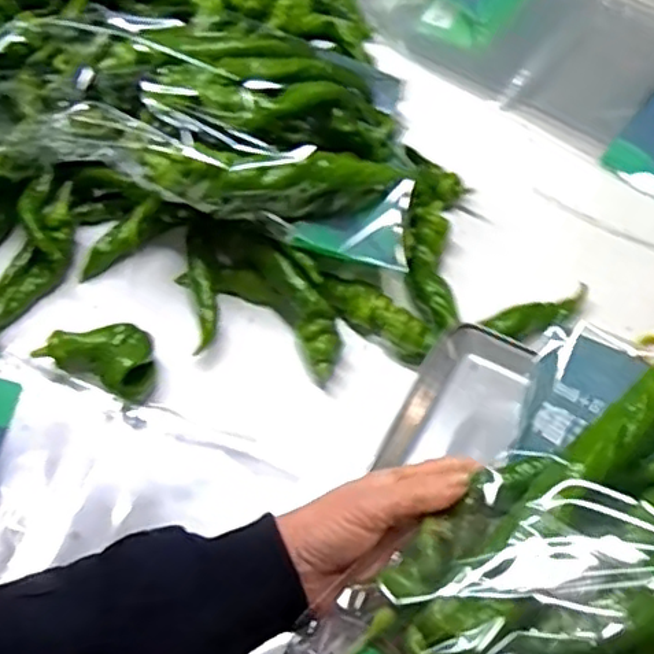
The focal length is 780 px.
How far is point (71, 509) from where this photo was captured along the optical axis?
0.693 meters

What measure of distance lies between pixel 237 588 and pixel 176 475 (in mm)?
300

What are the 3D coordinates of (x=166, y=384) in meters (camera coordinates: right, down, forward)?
(-0.153, 0.056, 0.749)

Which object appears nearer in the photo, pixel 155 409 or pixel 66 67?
pixel 155 409

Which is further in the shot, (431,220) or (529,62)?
(529,62)

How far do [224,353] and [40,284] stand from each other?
0.200 metres

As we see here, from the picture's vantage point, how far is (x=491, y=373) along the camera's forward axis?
0.620 metres

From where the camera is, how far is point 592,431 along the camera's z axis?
0.410m

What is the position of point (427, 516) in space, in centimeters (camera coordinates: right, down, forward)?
(5.4, 10.3, 41.2)

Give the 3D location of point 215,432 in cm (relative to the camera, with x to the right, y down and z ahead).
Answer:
(-10.3, 9.9, 72.1)

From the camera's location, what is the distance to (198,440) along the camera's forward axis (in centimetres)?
71.5

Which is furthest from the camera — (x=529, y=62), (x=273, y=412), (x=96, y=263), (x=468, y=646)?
(x=529, y=62)

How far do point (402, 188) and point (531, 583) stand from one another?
45.4 cm

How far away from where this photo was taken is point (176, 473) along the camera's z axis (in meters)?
0.696

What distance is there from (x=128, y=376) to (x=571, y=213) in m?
0.498

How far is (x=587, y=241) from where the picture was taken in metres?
0.837

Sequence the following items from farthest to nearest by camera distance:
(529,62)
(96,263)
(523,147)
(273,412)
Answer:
(529,62) > (523,147) > (96,263) > (273,412)

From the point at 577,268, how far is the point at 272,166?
13.48 inches

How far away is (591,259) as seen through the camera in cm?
82.0

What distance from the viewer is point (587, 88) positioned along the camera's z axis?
955 millimetres

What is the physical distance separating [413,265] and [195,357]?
8.98 inches

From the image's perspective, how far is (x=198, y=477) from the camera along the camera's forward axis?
69.4 cm
